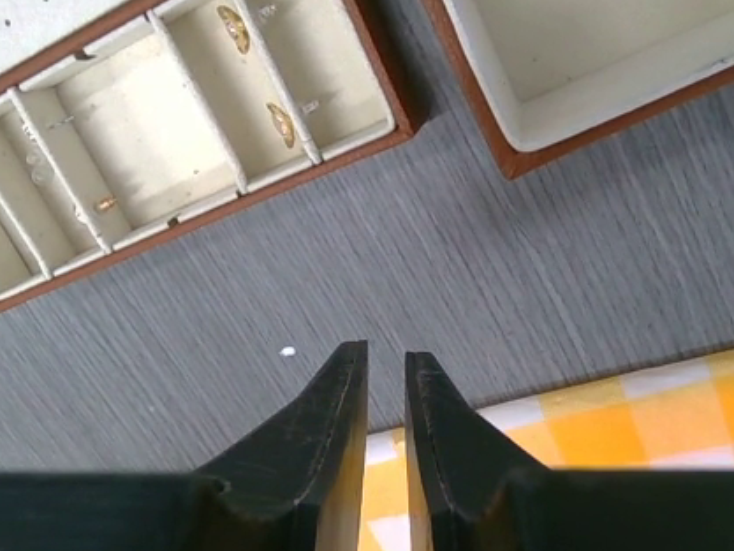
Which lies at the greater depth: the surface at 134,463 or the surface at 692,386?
The surface at 134,463

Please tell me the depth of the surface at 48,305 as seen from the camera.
25.7cm

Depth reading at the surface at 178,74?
20.8cm

